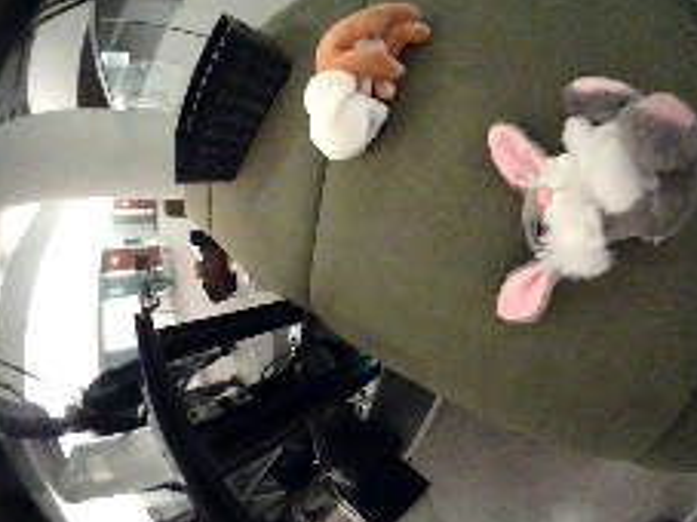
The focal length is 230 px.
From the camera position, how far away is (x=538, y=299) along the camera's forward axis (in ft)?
0.44

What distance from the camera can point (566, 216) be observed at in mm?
95

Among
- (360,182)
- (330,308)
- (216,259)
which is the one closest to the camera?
(360,182)

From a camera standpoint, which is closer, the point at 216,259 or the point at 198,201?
the point at 198,201

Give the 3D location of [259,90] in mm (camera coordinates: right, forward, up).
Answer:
(-178, 362, 319)

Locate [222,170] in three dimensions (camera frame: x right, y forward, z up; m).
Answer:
(-0.299, 0.488, 0.208)

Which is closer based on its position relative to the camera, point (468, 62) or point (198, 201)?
point (468, 62)

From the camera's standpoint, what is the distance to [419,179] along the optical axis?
231 millimetres

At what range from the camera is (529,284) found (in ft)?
0.46

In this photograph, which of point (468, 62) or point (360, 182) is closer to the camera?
point (468, 62)

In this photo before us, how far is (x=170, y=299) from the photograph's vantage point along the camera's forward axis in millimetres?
4912

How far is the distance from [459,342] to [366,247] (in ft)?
0.52

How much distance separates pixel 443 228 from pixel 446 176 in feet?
0.18

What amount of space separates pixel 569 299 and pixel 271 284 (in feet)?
1.59

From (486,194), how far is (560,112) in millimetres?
110

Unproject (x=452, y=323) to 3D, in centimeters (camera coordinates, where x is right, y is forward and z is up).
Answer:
(11.1, 22.7, -6.9)

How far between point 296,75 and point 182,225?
4116 millimetres

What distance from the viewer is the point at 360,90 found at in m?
0.21

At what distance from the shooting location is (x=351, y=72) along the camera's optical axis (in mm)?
190

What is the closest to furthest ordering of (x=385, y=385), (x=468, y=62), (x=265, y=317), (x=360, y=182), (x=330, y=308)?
(x=468, y=62), (x=360, y=182), (x=330, y=308), (x=385, y=385), (x=265, y=317)

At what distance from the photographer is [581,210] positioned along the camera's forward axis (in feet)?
0.29

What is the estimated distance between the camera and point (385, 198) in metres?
0.26
